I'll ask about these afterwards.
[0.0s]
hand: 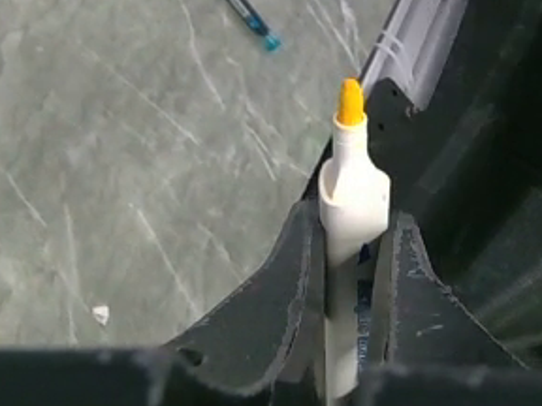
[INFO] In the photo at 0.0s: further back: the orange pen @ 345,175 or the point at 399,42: point at 399,42
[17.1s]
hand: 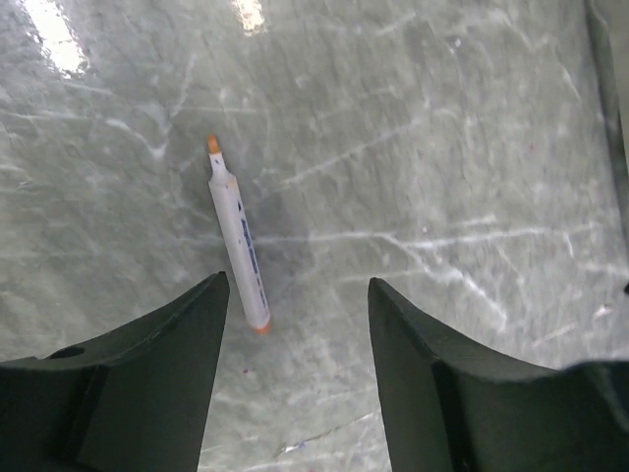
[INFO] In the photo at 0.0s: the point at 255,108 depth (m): 0.485
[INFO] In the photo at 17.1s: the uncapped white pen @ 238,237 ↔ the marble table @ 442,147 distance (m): 0.119
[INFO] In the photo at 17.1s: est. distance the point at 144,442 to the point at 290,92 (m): 0.144
